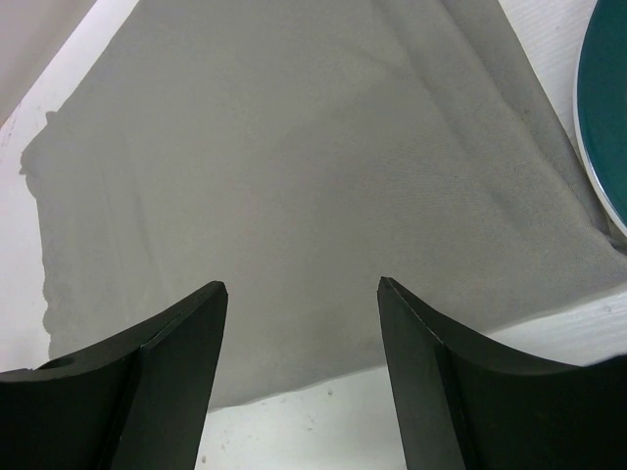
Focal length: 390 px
In this picture, how far from the camera is the surface at <428, 45>?
a: 206 mm
b: 104 mm
a
which is deeper the surface at <284, 298> or the surface at <507, 246>
a: the surface at <507, 246>
b: the surface at <284, 298>
b
The surface at <339, 417> closer than 400 mm to the lens?
a: No
b: Yes
b
